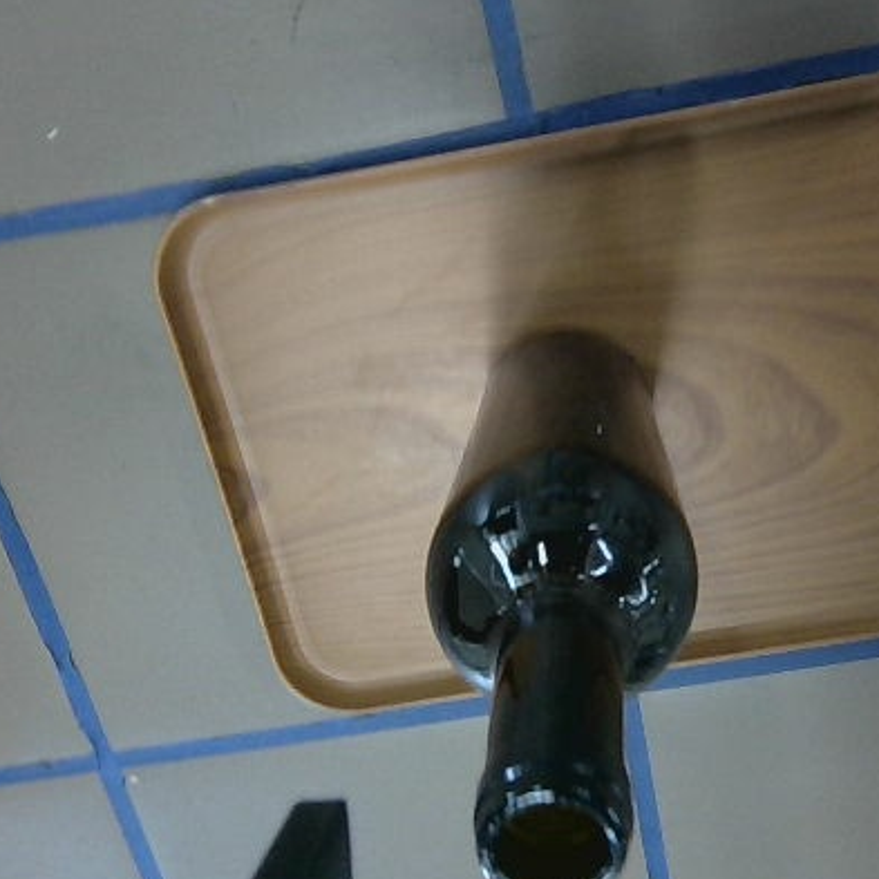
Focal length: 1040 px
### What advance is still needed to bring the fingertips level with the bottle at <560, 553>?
0.084m along the approach axis.

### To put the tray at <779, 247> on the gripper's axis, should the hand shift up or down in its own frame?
Go up.

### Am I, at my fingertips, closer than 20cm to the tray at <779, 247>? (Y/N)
N.

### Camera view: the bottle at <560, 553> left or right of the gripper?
Left, as far as I can tell.

